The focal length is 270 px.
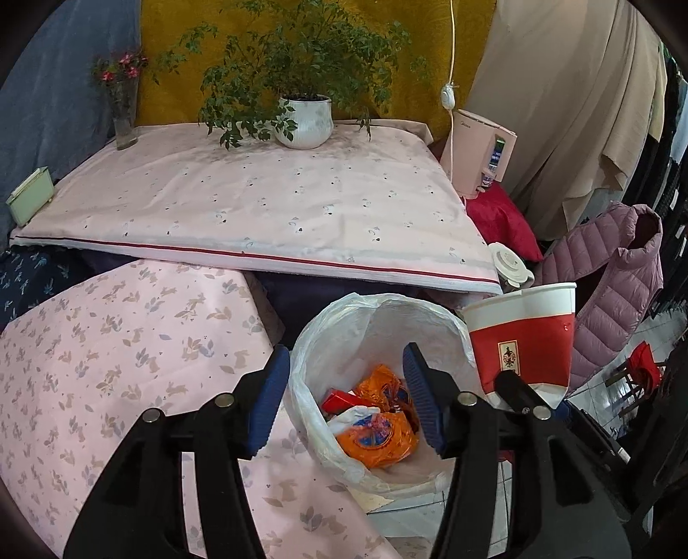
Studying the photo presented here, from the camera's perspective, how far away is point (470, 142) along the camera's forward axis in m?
0.581

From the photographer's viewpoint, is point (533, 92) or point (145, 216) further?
point (533, 92)

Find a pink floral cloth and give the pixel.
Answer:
[108, 344]

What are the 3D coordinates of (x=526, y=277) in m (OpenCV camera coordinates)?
(0.467, -0.004, 0.566)

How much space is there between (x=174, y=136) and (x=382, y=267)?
90.1 cm

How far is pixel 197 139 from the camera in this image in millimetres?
667

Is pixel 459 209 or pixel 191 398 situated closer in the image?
pixel 191 398

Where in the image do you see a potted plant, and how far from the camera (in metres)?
(303, 121), 0.558 metres

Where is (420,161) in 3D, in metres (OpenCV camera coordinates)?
(0.212, -0.327, 0.667)

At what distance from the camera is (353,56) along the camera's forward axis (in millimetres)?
506

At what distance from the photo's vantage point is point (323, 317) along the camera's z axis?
0.302 meters

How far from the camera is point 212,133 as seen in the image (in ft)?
2.328

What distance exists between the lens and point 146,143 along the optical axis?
2.174 ft

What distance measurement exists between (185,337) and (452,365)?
37.1cm

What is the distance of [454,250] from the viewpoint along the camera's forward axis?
0.407 meters

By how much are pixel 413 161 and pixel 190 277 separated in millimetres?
617

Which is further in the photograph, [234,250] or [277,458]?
[234,250]

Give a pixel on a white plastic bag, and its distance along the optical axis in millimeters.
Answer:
[336,331], 341 millimeters

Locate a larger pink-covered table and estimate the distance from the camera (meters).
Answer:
[258, 202], 0.441 meters

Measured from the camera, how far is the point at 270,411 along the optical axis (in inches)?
3.48

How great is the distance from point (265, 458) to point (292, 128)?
0.650 metres
